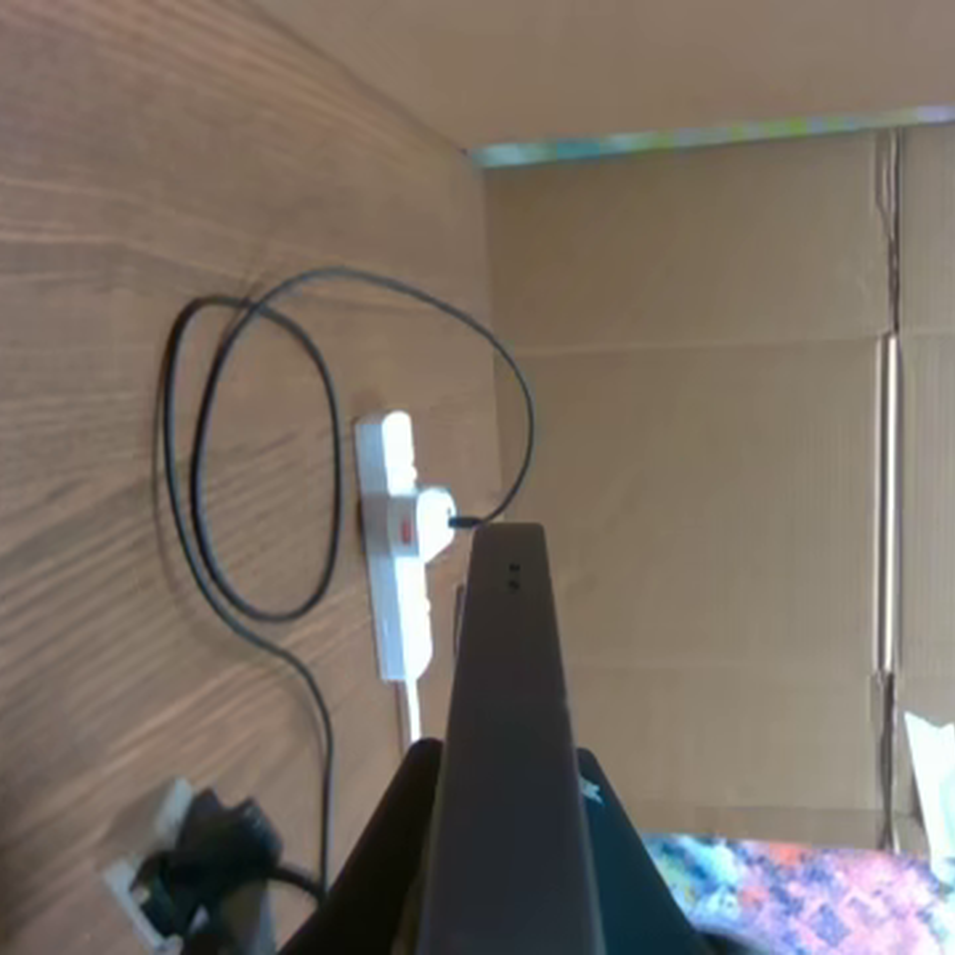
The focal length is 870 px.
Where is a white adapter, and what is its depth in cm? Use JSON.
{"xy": [404, 508], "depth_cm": 63.1}
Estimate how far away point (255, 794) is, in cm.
49.1
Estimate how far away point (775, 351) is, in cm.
93.5
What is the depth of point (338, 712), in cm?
59.6
